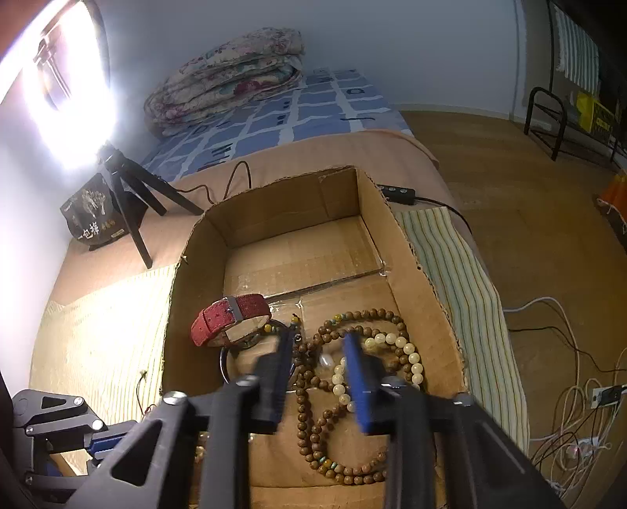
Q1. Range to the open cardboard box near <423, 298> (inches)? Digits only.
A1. 5.3

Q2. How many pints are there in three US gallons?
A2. There are 24 US pints in three US gallons.

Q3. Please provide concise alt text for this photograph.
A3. A robotic gripper is positioned over an open box containing beaded strands and a red strap, with a bright lamp and a bed behind it.

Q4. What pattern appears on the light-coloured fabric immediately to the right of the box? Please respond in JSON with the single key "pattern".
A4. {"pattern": "stripes"}

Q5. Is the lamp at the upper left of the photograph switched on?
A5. Yes, the lamp is switched on and shining brightly.

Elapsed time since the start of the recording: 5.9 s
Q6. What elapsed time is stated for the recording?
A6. The stated elapsed time is 5.9 seconds.

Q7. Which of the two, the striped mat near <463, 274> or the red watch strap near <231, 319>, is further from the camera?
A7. striped mat

